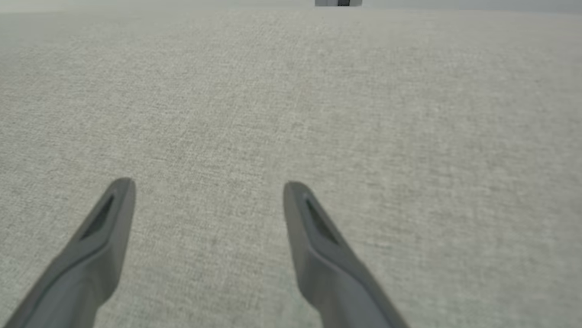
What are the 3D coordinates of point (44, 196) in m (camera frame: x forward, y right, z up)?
(0.153, -0.112, -0.015)

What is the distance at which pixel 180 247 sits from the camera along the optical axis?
135 millimetres

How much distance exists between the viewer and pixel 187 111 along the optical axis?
0.651 feet

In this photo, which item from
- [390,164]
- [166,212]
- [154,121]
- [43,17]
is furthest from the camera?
[43,17]

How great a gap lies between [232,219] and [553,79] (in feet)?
0.596

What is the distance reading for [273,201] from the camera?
15.2 cm

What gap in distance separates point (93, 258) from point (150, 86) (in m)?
0.170

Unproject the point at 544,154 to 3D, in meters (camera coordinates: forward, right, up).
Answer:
(0.171, 0.101, 0.004)

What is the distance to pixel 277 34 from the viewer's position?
27.2 cm

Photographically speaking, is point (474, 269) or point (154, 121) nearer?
point (474, 269)

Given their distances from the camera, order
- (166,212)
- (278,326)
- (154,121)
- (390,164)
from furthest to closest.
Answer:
(154,121) → (390,164) → (166,212) → (278,326)

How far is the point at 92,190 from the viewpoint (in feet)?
0.511

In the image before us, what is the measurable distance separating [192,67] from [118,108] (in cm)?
5.8

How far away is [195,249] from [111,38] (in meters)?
0.231

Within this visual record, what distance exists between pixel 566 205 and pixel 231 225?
0.121 m

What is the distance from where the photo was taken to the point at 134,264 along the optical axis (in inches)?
5.11

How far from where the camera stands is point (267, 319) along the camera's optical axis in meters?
0.117

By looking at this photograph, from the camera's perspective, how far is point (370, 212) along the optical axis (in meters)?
0.148

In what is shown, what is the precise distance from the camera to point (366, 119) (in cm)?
19.0

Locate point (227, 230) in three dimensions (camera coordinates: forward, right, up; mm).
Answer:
(141, -24, -25)

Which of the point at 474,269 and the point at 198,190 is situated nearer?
the point at 474,269

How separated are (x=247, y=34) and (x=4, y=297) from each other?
229 millimetres

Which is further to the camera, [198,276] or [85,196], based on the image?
[85,196]
